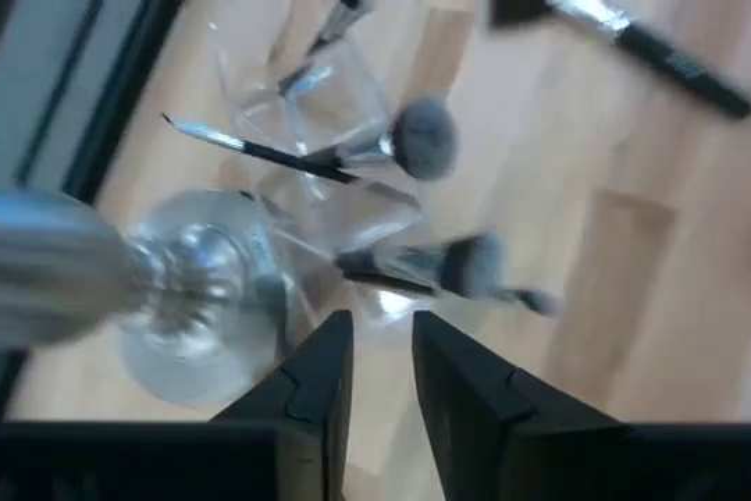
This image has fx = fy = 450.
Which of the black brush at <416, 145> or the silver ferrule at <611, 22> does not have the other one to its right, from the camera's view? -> the silver ferrule
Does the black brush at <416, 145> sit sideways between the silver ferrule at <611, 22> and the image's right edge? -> no
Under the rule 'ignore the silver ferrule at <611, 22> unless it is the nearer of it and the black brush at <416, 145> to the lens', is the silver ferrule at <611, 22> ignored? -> yes
